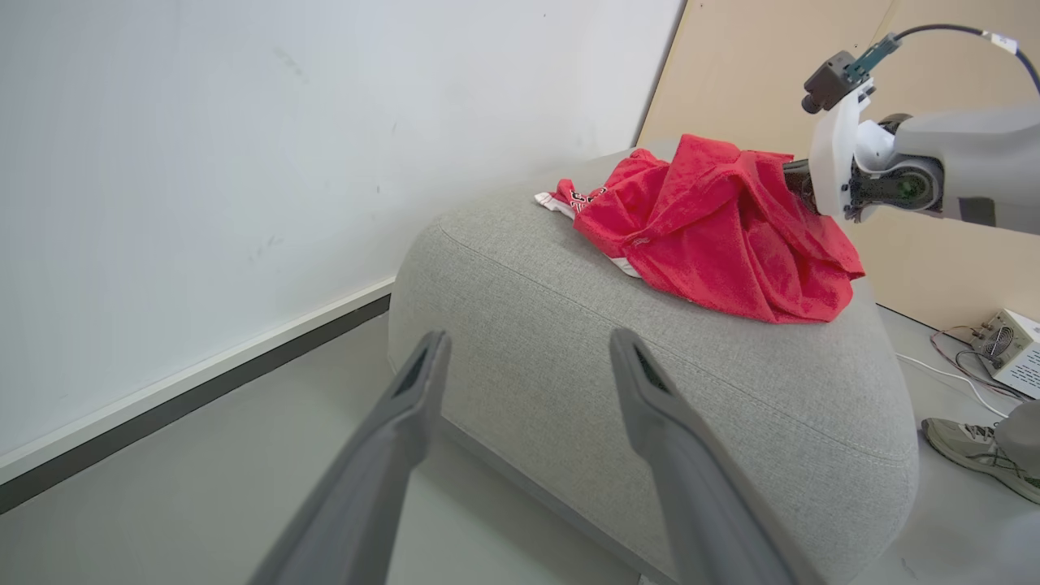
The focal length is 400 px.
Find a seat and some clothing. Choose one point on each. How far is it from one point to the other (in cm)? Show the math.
Seat: at (730, 382), depth ≈ 33.3 cm
Clothing: at (715, 236), depth ≈ 35.2 cm
Difference across the image ≈ 12.7 cm
Depth difference = 35.2 − 33.3 = 1.9 cm
Straight-line distance = √(difference across the image² + depth difference²) = √(12.7² + 1.9²) = 12.8 cm
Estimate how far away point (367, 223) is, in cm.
65.5
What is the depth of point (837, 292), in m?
0.370
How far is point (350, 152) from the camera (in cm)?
56.4
